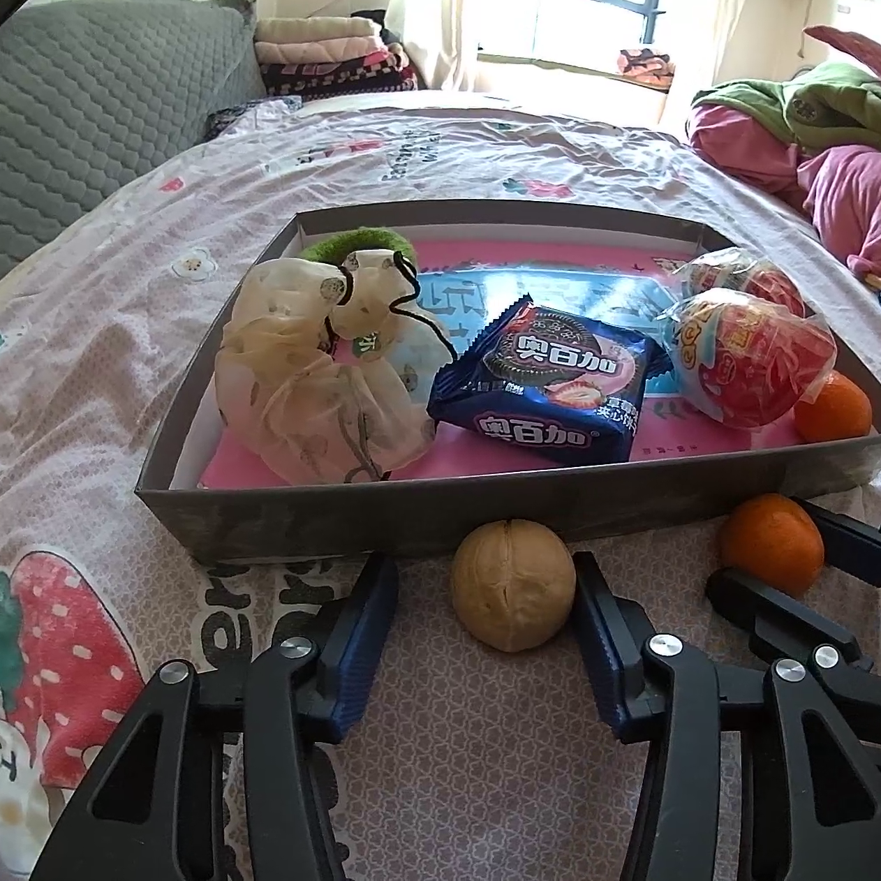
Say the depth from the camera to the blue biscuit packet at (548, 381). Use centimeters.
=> 13.3
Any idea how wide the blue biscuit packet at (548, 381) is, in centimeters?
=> 6.0
